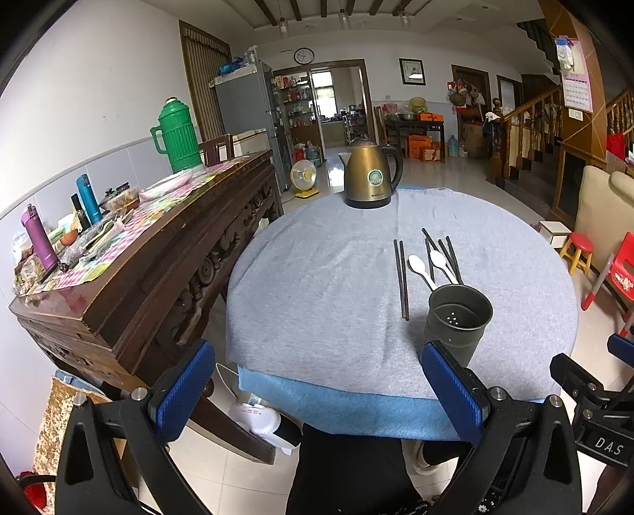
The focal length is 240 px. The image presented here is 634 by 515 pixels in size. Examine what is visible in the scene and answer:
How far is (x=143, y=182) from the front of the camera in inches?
51.20

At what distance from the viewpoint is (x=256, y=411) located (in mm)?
641

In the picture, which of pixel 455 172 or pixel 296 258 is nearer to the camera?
pixel 296 258

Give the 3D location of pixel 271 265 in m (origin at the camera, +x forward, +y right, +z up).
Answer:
(0.560, -0.104, 0.015)

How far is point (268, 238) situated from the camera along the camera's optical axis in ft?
2.226

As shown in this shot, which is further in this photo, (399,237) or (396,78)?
(396,78)

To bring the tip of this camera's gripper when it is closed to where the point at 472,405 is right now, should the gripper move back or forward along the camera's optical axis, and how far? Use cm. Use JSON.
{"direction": "back", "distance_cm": 7.3}

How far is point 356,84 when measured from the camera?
3.631 m

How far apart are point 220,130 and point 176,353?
296.1cm

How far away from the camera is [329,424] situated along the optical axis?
257mm

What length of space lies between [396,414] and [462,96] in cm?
543.8

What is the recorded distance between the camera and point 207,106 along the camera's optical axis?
2.090 m

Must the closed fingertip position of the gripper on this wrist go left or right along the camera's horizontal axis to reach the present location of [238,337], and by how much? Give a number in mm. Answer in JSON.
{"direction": "left", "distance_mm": 136}

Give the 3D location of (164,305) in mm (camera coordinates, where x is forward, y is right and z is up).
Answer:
(332, -241, -53)

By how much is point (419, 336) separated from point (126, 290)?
16.75 inches

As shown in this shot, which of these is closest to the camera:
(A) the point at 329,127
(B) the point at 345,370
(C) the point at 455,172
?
(B) the point at 345,370

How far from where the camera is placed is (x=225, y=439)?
0.430 m

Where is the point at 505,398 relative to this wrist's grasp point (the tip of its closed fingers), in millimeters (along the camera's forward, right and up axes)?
(-75, 64, -8)

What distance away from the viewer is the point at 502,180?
7.530ft

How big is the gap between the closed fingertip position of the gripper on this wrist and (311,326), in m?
0.269

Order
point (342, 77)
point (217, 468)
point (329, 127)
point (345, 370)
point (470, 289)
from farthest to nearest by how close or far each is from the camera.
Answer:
point (329, 127)
point (342, 77)
point (217, 468)
point (345, 370)
point (470, 289)

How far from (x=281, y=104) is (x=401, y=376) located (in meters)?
4.104

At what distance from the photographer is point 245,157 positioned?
85.5cm

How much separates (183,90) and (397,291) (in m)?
2.616

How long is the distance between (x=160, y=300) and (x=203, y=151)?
1371mm

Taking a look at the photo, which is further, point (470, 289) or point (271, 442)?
point (271, 442)

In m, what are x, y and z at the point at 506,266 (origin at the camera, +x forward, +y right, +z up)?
(0.414, 0.417, 0.014)
